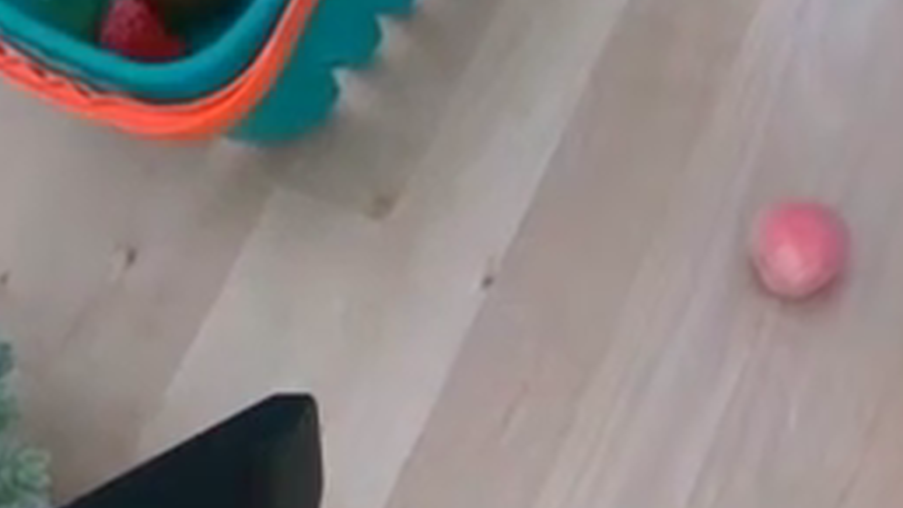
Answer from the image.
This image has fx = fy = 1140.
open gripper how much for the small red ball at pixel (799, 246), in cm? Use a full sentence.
The small red ball at pixel (799, 246) has a width of 3.0 centimetres.
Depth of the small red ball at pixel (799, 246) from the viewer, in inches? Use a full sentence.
The camera sees the small red ball at pixel (799, 246) at a depth of 14.7 inches.
